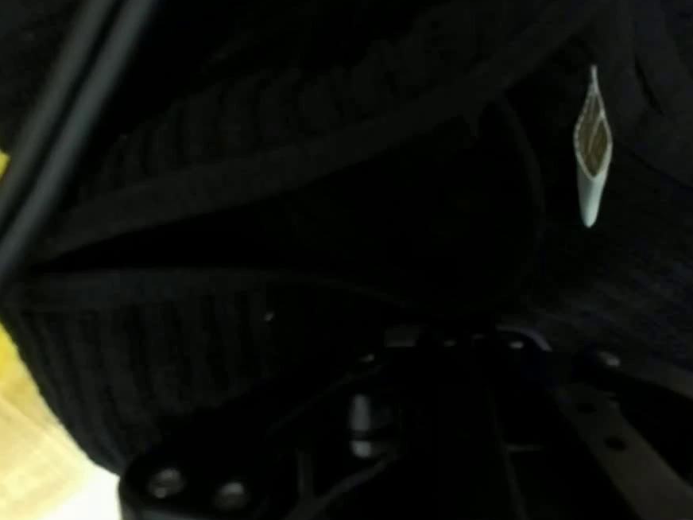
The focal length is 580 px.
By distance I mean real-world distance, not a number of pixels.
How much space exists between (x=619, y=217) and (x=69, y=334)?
0.14 meters

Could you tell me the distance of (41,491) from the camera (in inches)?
6.77

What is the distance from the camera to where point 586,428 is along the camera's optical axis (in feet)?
0.30

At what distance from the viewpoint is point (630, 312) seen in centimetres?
15.3

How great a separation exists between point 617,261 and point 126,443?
0.422 ft

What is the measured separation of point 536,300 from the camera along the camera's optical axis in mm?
151

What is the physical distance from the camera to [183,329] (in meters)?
0.13

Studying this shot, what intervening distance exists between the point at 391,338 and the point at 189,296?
0.05 metres

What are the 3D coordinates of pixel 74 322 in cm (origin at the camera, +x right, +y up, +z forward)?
(-5.7, -1.3, 12.1)

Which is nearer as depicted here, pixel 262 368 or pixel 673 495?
pixel 673 495

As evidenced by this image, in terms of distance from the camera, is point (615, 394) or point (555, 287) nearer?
point (615, 394)

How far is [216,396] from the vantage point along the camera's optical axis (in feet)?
0.44

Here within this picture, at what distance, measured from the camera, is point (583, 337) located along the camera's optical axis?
151mm

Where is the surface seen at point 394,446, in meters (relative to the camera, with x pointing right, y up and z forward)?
(0.010, -0.039, 0.123)

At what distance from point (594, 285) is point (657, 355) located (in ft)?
0.09

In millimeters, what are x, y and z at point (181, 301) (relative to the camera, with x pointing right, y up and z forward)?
(-35, -9, 124)

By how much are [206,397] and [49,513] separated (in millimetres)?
83

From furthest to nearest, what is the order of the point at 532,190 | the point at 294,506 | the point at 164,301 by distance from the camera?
1. the point at 532,190
2. the point at 164,301
3. the point at 294,506

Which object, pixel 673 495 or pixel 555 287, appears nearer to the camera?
pixel 673 495

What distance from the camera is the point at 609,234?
0.15 metres

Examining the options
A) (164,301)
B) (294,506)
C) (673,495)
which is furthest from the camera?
(164,301)

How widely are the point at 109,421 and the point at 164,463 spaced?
47 mm

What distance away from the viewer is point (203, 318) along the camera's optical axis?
0.416ft
